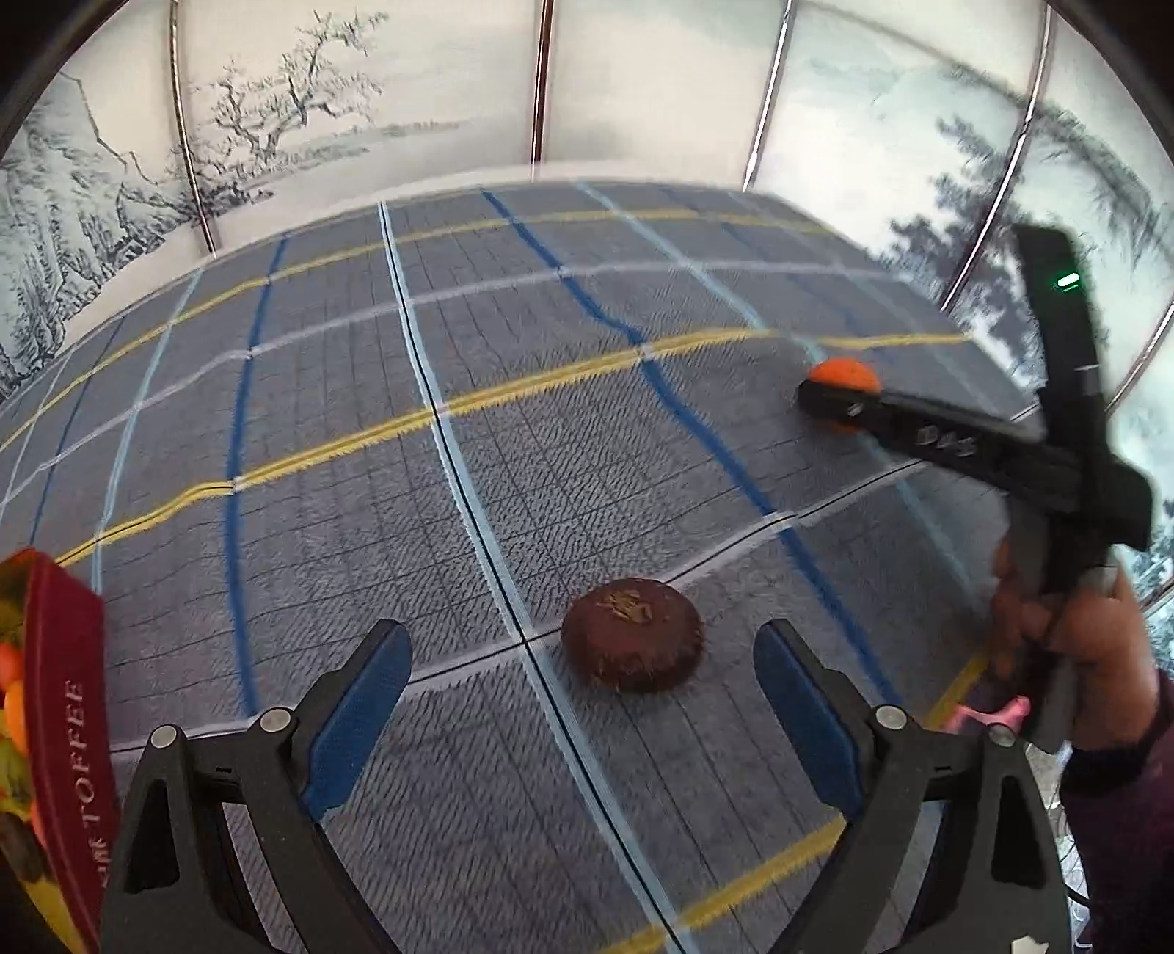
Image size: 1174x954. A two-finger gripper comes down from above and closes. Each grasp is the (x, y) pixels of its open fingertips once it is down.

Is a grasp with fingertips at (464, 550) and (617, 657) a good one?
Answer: No

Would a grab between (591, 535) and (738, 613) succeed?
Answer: No

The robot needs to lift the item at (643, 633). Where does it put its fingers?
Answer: [[548, 591], [711, 693]]

